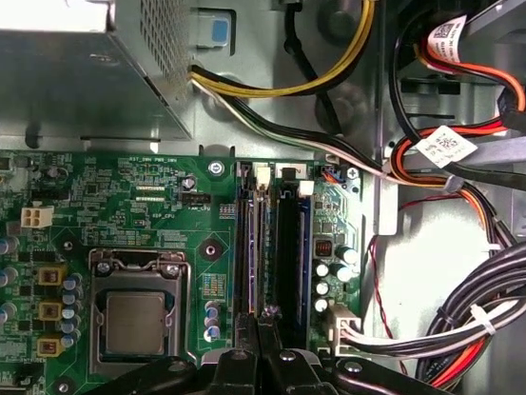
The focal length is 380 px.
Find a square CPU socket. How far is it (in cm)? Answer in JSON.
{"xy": [131, 321], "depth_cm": 19.3}
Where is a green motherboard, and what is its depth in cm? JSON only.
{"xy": [73, 196], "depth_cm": 20.0}
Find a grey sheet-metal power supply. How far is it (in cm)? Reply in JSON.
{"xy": [45, 63], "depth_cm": 7.5}
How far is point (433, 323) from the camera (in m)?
0.165
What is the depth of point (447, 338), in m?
0.151
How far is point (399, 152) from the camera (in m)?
0.177
